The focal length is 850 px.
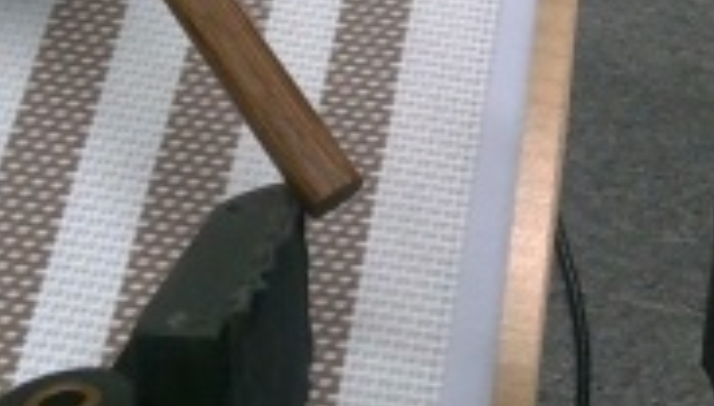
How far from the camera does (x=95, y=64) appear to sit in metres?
0.138

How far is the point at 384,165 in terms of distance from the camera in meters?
0.133

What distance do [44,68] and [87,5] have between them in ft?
0.041

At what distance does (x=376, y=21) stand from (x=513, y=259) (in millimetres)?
47

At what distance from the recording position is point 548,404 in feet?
2.471

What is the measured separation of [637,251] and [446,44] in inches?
27.65

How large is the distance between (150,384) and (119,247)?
6.2 centimetres

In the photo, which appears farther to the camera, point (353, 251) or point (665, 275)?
point (665, 275)

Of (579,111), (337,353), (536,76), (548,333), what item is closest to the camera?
(337,353)

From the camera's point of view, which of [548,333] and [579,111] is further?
[579,111]

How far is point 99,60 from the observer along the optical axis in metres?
0.138

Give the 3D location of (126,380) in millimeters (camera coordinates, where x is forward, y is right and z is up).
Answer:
(71, -18, -14)

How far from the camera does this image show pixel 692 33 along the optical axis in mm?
855

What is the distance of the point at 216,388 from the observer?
0.227 feet

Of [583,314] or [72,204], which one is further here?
[583,314]

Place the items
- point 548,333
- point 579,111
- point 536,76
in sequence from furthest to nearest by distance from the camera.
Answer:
point 579,111, point 548,333, point 536,76

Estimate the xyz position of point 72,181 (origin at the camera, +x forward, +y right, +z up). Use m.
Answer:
(0.132, -0.042, 0.003)

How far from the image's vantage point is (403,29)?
0.140 meters

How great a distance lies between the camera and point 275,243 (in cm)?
8.3

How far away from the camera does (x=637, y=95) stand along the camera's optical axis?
835 millimetres

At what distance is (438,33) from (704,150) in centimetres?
75.6

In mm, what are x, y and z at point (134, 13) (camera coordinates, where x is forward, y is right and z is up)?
(140, -35, 31)

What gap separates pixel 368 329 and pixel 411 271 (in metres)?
0.011
